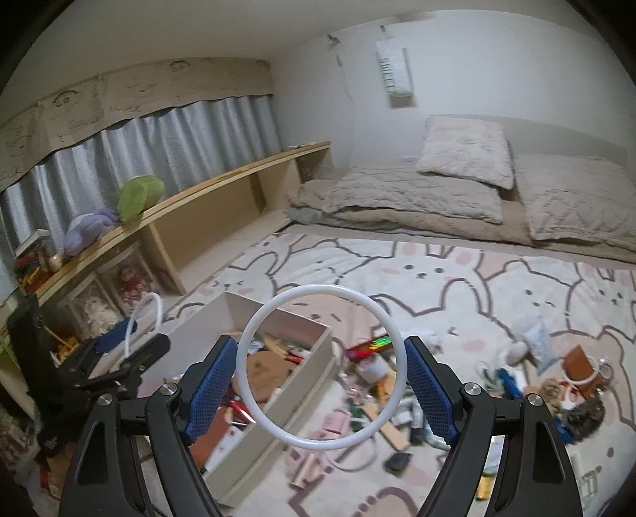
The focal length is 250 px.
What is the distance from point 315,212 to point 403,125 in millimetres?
628

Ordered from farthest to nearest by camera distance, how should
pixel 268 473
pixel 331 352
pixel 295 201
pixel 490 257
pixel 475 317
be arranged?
1. pixel 295 201
2. pixel 490 257
3. pixel 475 317
4. pixel 331 352
5. pixel 268 473

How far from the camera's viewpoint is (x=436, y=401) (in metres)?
0.067

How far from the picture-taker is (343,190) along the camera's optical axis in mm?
892

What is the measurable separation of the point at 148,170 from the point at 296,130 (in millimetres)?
880

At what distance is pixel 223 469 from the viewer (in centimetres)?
19.6

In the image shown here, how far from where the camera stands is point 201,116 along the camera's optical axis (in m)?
0.874

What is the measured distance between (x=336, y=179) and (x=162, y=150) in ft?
2.532

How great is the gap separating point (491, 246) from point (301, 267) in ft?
1.974

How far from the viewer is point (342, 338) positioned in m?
0.493

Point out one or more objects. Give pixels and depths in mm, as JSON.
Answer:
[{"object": "loose clutter", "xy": [377, 398], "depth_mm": 341}, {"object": "white open box", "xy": [278, 418], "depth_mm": 279}]

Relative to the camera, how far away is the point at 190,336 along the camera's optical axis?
42.9cm

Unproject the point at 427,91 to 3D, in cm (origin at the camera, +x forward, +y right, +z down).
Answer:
(81.0, 49.1, -83.4)

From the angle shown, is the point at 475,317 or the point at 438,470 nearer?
the point at 438,470

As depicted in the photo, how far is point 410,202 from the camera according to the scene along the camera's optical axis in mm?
778

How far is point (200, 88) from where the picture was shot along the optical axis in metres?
0.805

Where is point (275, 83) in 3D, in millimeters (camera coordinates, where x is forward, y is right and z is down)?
(1132, -270, -1142)

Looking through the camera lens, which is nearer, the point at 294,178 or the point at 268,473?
the point at 268,473
